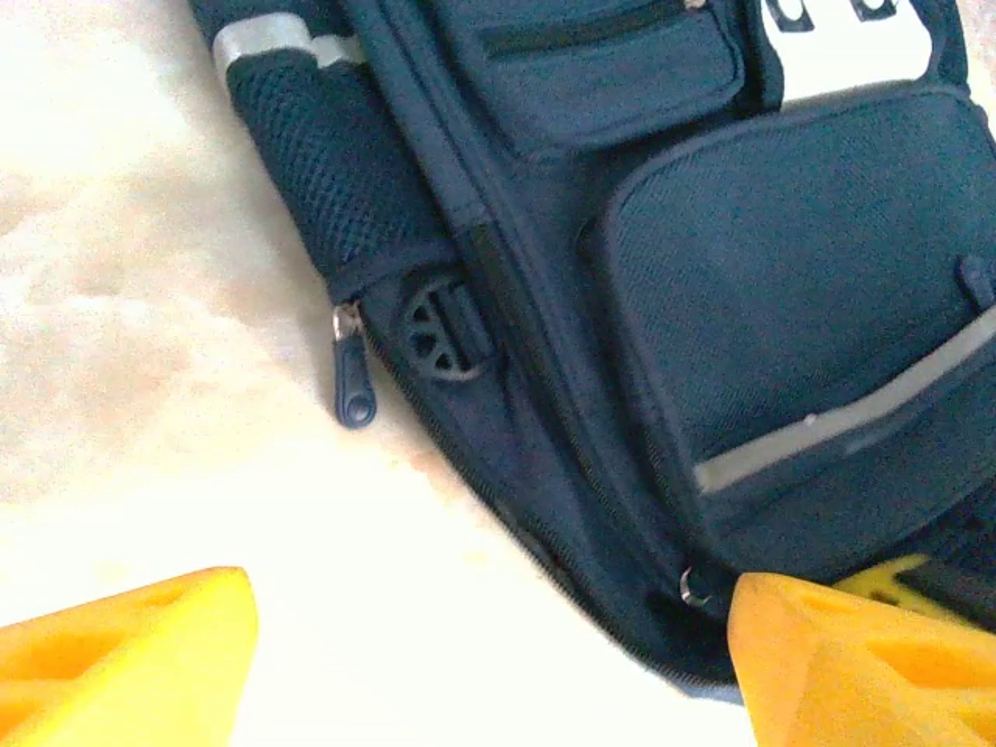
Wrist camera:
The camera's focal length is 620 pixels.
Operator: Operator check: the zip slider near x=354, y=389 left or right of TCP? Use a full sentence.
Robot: Compared with the jaws, the zip slider near x=354, y=389 is off to the left.
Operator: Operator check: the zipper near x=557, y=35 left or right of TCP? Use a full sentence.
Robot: Compared with the jaws, the zipper near x=557, y=35 is off to the right.
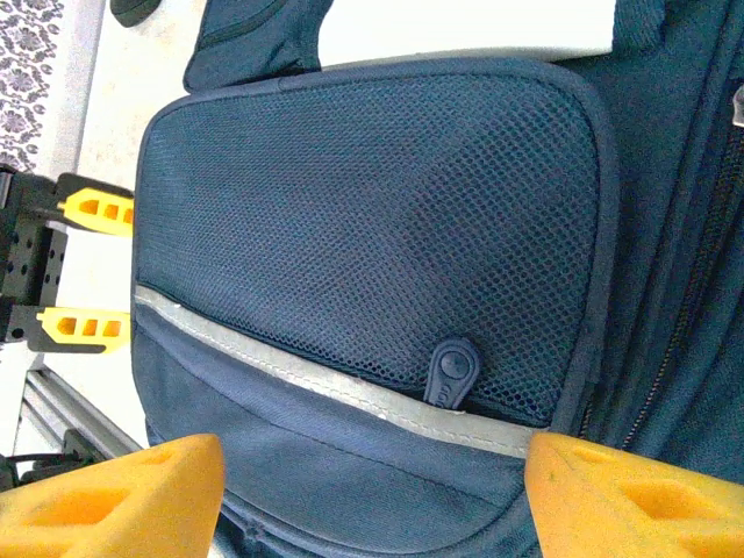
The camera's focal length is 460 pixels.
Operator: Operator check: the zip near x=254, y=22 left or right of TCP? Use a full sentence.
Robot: Compared with the jaws, the zip near x=254, y=22 is off to the left.
